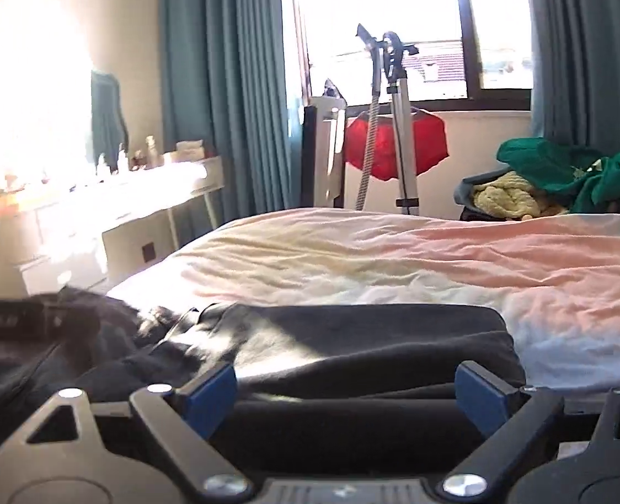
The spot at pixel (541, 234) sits 58.2 cm from the camera.
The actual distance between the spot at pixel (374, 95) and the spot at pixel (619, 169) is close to 87.5 cm.
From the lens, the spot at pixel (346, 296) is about 50.5 cm away.
